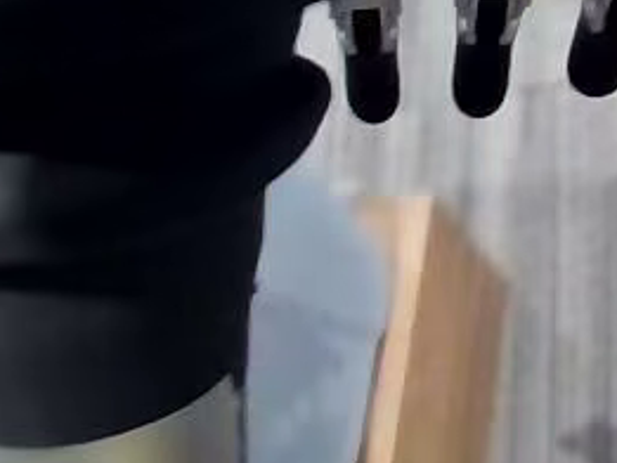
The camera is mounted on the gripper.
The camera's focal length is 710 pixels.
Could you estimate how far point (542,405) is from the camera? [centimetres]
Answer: 56.6 centimetres
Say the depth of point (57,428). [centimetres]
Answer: 6.2 centimetres
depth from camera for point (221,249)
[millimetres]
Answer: 62 millimetres
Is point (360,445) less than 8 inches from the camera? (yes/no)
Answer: no
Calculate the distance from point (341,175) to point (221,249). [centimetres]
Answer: 69.9 centimetres
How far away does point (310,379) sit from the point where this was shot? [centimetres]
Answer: 40.2 centimetres
